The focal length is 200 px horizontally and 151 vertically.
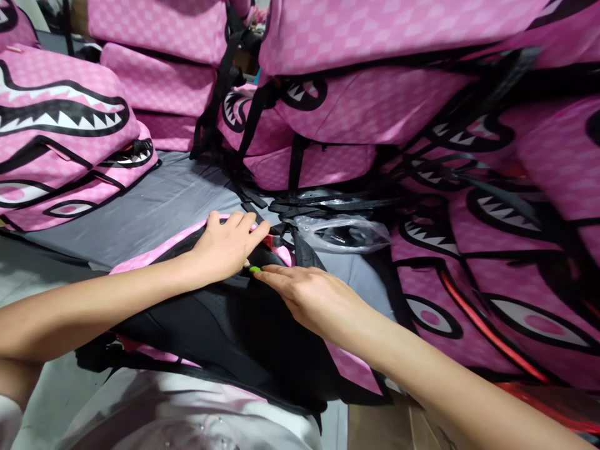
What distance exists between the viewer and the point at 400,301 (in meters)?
0.593

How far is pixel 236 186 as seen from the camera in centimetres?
58.5

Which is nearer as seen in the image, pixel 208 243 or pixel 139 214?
pixel 208 243

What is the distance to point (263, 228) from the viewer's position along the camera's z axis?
0.985 feet

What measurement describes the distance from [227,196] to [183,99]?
0.371 meters

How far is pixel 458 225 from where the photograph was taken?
593 mm

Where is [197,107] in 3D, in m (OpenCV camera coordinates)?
(-0.272, -0.447, 0.501)

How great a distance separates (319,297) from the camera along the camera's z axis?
219 mm

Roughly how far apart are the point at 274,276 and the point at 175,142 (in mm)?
663

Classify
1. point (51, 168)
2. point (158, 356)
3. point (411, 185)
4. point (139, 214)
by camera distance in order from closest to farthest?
point (51, 168)
point (158, 356)
point (139, 214)
point (411, 185)

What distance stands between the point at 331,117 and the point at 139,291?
49.4cm

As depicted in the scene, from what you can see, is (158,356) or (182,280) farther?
(158,356)

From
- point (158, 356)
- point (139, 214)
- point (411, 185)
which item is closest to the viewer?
point (158, 356)

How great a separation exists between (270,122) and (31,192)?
54.4 cm

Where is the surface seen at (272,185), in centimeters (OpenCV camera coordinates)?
(-7.9, -15.5, 61.3)

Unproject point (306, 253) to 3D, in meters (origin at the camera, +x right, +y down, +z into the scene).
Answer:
(0.007, 0.060, 0.346)

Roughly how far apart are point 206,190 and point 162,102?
33.3 centimetres

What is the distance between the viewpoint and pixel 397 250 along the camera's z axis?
63.5 cm

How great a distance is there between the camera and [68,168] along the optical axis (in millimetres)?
225

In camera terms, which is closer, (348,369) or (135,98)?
(348,369)

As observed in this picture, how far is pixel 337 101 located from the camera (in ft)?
1.344

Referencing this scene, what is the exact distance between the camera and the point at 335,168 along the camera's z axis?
2.038ft

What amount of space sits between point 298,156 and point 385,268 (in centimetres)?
44.1
